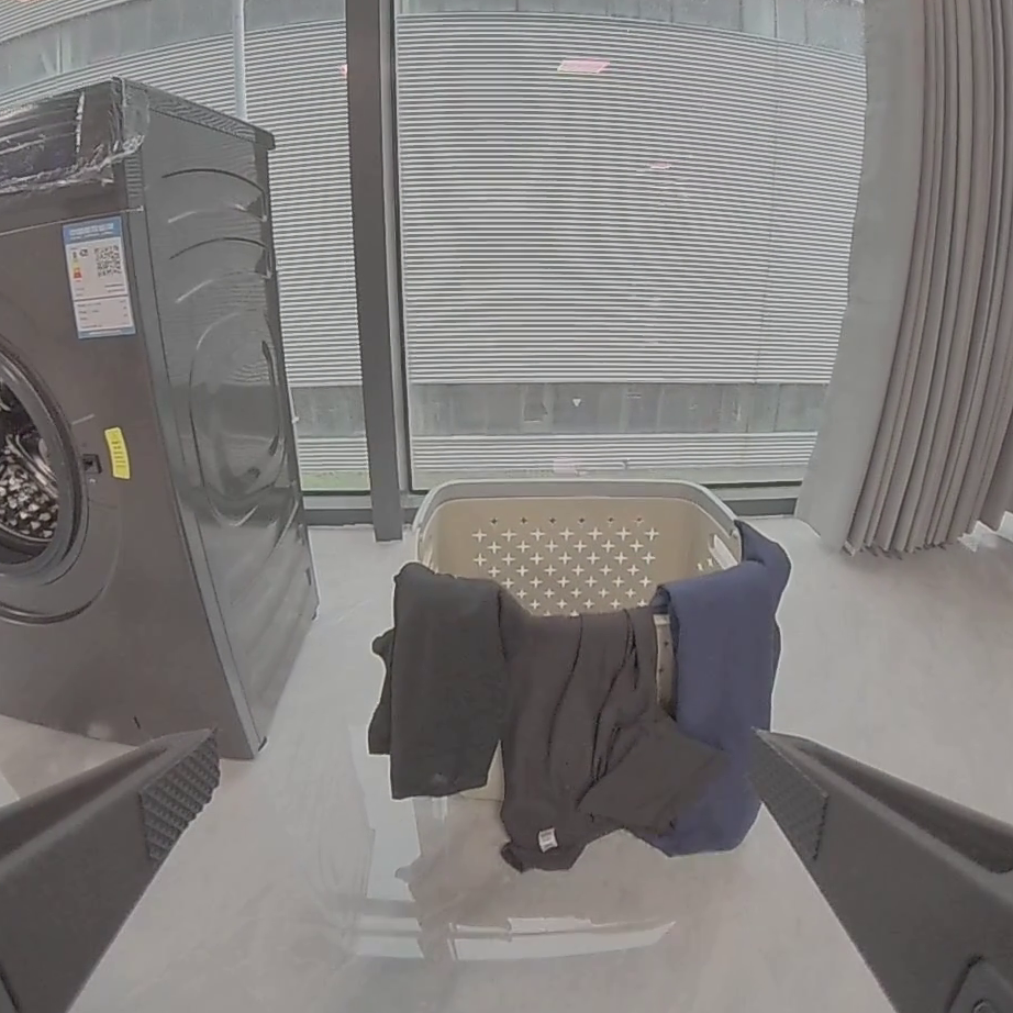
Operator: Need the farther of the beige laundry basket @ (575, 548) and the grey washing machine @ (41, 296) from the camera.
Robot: Probably the beige laundry basket.
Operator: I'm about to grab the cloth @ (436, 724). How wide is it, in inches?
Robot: About 5 inches.
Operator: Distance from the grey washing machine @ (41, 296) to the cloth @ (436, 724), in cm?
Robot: Roughly 58 centimetres in a straight line.
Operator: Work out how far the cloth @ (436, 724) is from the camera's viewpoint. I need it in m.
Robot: It's 0.54 metres away.
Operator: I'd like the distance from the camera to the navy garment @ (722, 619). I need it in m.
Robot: I'd say 0.50 metres.
